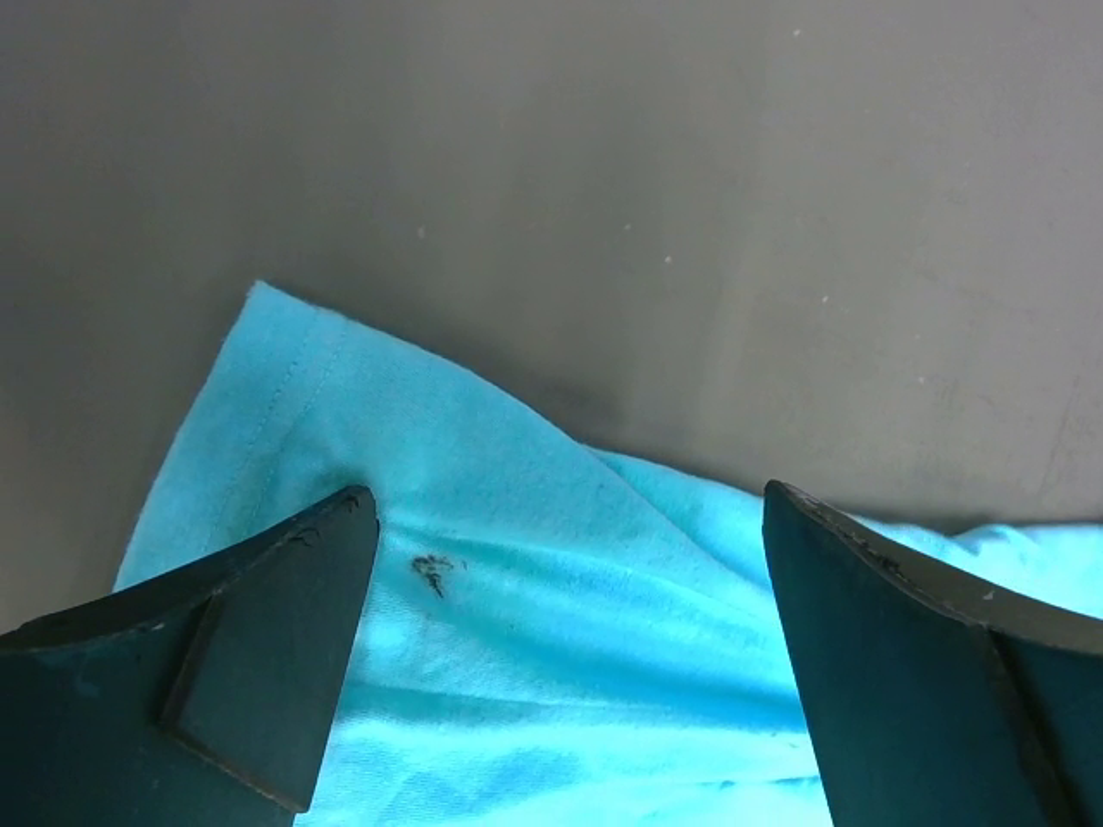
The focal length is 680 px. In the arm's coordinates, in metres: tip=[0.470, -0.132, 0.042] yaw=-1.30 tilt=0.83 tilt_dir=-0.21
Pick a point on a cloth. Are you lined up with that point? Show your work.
Cloth: pixel (592, 672)
Where the gripper would land if it went straight down: (547, 491)
Error right in the picture ≈ 0.012 m
Error up in the picture ≈ -0.050 m
Picture right, in the arm's axes = (cos(yaw), sin(yaw)) = (cos(-1.30), sin(-1.30)) = (0.267, -0.964)
Picture up, in the arm's axes = (-sin(yaw), cos(yaw)) = (0.964, 0.267)
Move = error right × picture right + error up × picture up = 0.012 × (0.267, -0.964) + (-0.050) × (0.964, 0.267) = (-0.045, -0.025) m
Goal = tip + move = (0.470, -0.132) + (-0.045, -0.025) = (0.425, -0.157) m
Distance to move = √((-0.045)² + (-0.025)²) = 0.051 m
Lined up (within 0.02 m)? 0.051 ≥ 0.02, so no
